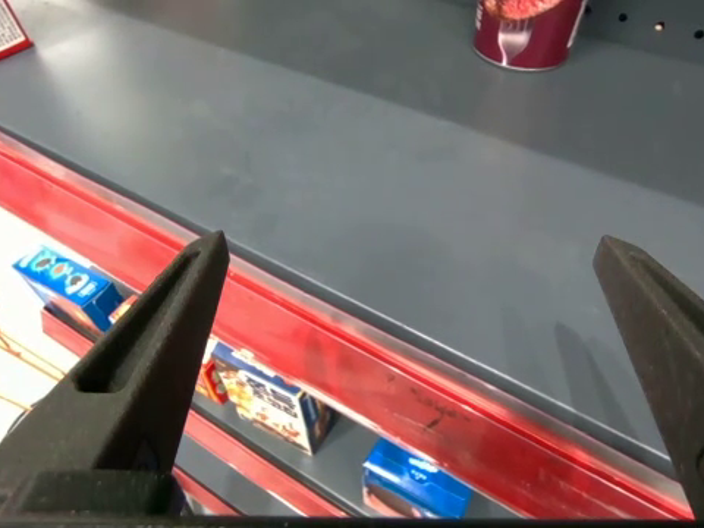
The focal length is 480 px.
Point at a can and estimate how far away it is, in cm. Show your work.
Location: (527, 28)
Endpoints: (475, 35), (574, 35)
Size in the image = 574 - 475 = 99 px
Actual size ~ 6.3 cm
Depth = focal length * actual size / size in the image = 480 * 6.3 / 99 = 30.5 cm
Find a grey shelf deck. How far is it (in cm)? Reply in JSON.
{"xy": [423, 175], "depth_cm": 23.8}
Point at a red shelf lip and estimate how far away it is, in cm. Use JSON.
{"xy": [534, 464], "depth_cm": 15.7}
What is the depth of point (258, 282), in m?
0.193
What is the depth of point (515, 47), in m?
0.310
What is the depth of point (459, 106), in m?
0.281
